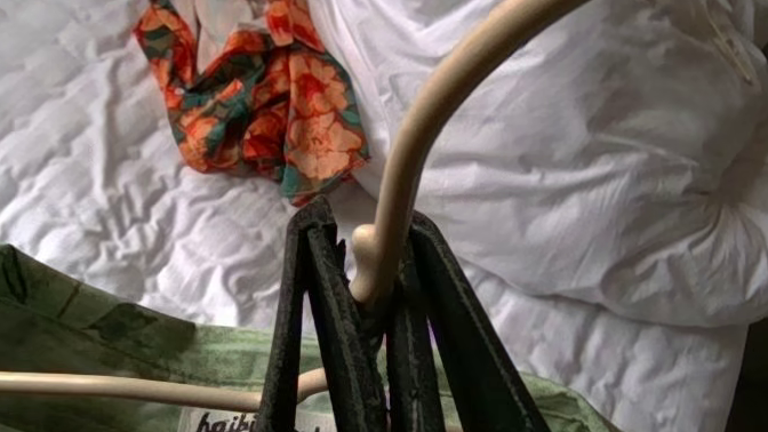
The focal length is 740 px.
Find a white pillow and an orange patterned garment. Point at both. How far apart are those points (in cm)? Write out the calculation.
White pillow: at (623, 188), depth ~ 89.0 cm
Orange patterned garment: at (263, 108), depth ~ 91.2 cm
Difference in the image plane ~ 44.9 cm
Depth difference = 91.2 - 89.0 = 2.2 cm
Straight-line distance = sqrt(difference in the image plane**2 + depth difference**2) = sqrt(44.9**2 + 2.2**2) = 45.0 cm
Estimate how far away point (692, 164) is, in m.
0.915
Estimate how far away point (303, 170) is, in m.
0.908
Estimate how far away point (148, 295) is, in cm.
84.3
